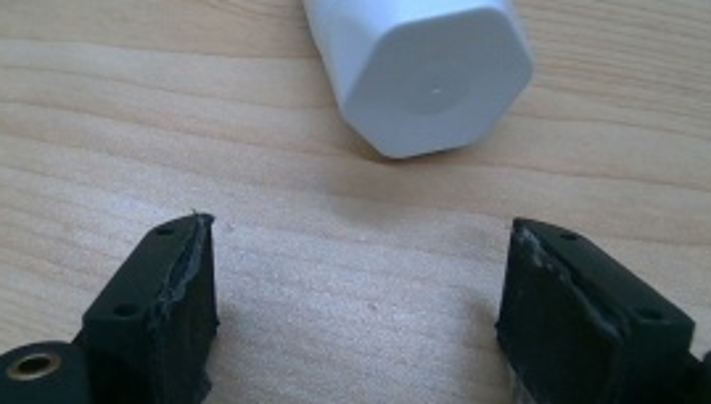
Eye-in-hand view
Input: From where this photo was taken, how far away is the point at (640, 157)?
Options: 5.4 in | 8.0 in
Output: 5.4 in
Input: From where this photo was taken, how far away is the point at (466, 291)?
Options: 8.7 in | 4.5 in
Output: 4.5 in
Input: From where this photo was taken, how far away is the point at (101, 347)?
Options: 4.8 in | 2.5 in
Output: 2.5 in
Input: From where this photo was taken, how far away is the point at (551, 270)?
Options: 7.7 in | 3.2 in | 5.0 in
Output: 3.2 in
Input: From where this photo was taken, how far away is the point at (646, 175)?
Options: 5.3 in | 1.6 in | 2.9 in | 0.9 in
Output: 5.3 in
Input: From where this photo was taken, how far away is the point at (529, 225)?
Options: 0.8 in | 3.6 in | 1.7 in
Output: 3.6 in
